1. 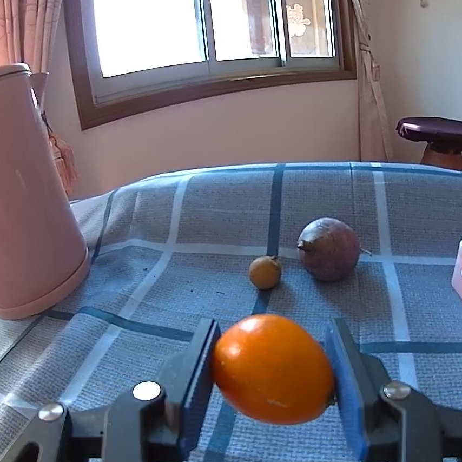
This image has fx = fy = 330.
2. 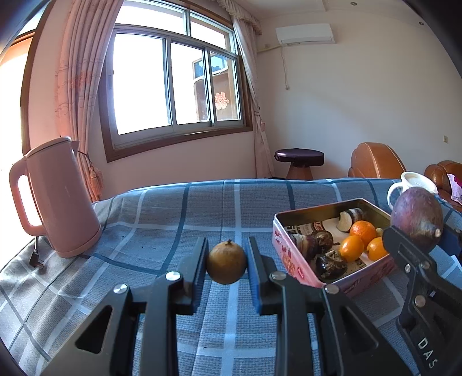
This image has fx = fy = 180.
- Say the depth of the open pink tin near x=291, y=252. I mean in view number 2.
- ~19.2 cm
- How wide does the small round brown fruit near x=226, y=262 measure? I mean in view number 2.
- ~2.6 cm
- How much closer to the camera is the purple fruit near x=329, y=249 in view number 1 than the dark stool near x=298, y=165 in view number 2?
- 159.8 cm
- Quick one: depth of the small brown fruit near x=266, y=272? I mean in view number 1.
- ~26.3 cm
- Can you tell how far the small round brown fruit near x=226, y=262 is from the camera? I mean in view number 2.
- ~9.7 cm
